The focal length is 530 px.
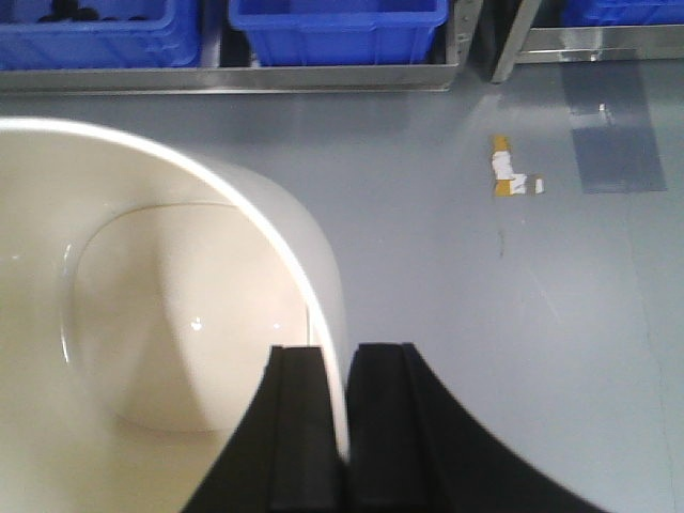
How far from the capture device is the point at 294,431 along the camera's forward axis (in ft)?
0.282

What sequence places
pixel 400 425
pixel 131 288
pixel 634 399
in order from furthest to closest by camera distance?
pixel 634 399 > pixel 131 288 > pixel 400 425

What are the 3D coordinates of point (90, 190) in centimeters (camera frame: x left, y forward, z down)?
(6.9, 14.6, -1.3)

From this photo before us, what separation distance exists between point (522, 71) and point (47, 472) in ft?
4.237

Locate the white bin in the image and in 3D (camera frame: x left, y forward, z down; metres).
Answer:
(160,310), at (0.059, 0.173, 0.023)

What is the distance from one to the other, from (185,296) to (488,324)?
98.6 cm

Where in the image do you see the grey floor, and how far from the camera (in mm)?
[461,236], 1137 mm

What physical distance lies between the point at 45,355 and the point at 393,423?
0.137 meters

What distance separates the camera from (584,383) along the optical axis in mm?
1031

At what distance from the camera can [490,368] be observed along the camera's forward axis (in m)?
1.054

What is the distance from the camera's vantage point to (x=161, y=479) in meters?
0.166

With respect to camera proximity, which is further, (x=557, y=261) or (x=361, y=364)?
(x=557, y=261)

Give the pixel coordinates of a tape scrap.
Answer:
[512, 175]

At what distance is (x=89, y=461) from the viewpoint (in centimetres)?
16.5

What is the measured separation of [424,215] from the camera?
115.9 centimetres

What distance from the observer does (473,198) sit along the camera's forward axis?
3.811 feet

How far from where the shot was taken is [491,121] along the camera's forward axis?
1.218 metres

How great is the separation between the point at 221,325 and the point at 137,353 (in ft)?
0.104

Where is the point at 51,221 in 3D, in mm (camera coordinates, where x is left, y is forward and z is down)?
(81, 149, -5)

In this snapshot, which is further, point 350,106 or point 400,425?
point 350,106
